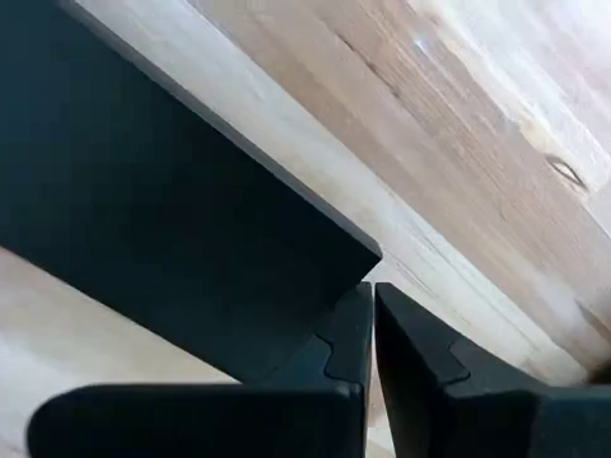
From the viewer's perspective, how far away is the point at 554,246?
150 millimetres

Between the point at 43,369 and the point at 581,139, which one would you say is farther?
the point at 43,369

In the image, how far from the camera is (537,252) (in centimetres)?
15.0

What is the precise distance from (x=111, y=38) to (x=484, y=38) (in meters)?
0.11

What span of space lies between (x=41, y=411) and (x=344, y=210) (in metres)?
0.11

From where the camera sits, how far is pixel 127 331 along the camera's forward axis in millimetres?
155

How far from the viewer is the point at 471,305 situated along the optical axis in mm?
157

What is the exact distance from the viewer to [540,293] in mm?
157

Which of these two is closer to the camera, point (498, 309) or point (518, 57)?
point (518, 57)

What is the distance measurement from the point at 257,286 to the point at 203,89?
6.4 centimetres

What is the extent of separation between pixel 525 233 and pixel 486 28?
0.07m

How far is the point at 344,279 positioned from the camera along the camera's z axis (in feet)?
0.45

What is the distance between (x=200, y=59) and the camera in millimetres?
123

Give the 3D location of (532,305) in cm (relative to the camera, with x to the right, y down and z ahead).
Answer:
(9.2, 3.1, 15.9)

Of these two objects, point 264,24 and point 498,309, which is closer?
point 264,24

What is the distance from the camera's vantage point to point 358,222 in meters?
0.14

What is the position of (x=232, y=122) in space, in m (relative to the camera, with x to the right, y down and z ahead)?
(-0.023, -0.033, 0.130)

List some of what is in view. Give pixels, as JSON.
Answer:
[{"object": "black lid strip", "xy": [131, 218]}]
